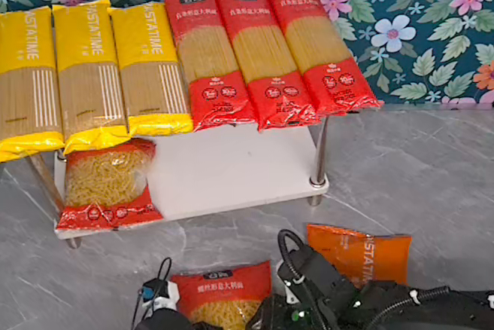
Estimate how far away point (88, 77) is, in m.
0.76
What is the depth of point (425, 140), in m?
1.17
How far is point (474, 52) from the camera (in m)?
1.16
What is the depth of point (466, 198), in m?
1.08
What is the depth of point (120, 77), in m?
0.77
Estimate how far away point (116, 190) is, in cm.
97.5
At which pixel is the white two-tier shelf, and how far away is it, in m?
(196, 174), 1.024 m
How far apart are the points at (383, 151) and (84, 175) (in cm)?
60.4
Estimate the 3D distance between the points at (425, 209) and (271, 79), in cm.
50.5
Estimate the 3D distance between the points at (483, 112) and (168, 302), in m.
0.84
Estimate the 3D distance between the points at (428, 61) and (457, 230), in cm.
37.2
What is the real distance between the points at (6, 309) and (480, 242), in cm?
85.8
